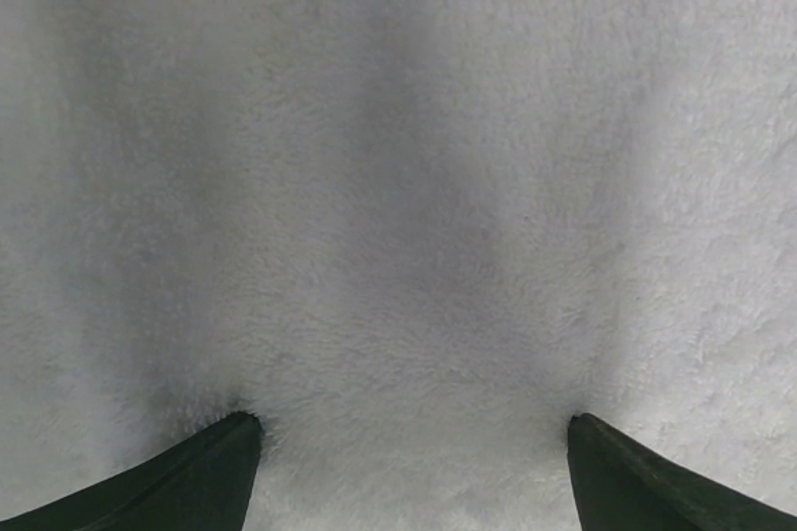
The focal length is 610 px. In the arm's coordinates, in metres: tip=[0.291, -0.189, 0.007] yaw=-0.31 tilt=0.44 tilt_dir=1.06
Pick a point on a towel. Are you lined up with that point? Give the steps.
Towel: at (413, 227)
Going straight down, the gripper lands at: (412, 427)
Error right in the picture ≈ 0.001 m
Error up in the picture ≈ 0.049 m
Picture right, in the arm's axes = (cos(yaw), sin(yaw)) = (cos(-0.31), sin(-0.31)) = (0.952, -0.305)
Picture up, in the arm's axes = (-sin(yaw), cos(yaw)) = (0.305, 0.952)
Move = error right × picture right + error up × picture up = 0.001 × (0.952, -0.305) + 0.049 × (0.305, 0.952) = (0.016, 0.046) m
Goal = tip + move = (0.291, -0.189) + (0.016, 0.046) = (0.307, -0.143) m
Distance to move = √(0.016² + 0.046²) = 0.049 m
Lined up (within 0.02 m)? 0.049 ≥ 0.02, so no
